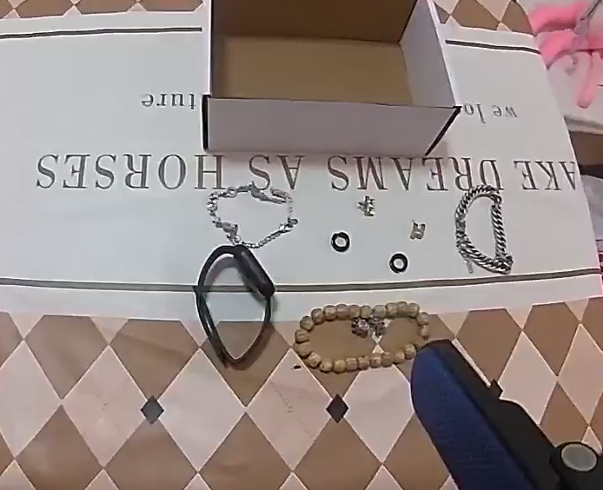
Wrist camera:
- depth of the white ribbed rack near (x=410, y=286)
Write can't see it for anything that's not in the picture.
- can't see it
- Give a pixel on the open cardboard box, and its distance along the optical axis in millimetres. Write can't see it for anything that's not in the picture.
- (x=323, y=67), 430 mm
